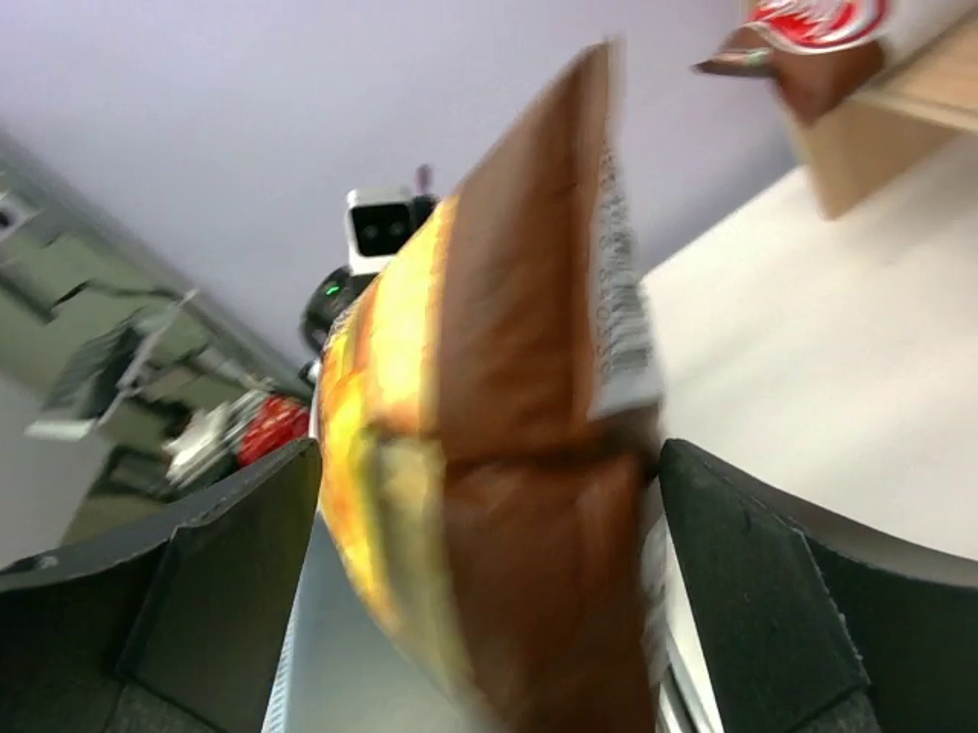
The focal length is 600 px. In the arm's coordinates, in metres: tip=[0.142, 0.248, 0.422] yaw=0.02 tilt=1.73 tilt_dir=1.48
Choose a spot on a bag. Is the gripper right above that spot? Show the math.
Bag: at (491, 382)
Spot straight below the gripper: (487, 450)
Gap right in the image ≈ 0.016 m
Gap up in the image ≈ -0.005 m, ignoring height (the point only appears above the landing spot because of the viewpoint)
Image right, in the arm's axes = (cos(yaw), sin(yaw)) = (cos(0.02), sin(0.02)) = (1.000, 0.020)
Image up, in the arm's axes = (-sin(yaw), cos(yaw)) = (-0.020, 1.000)
Move = gap right * image right + gap up * image up = 0.016 * (1.000, 0.020) + (-0.005) * (-0.020, 1.000) = (0.016, -0.005) m
Goal = tip + move = (0.142, 0.248) + (0.016, -0.005) = (0.158, 0.243) m
Distance to move = sqrt(0.016^2 + (-0.005)^2) = 0.017 m
Lined up (within 0.02 m)? 0.017 < 0.02, so yes
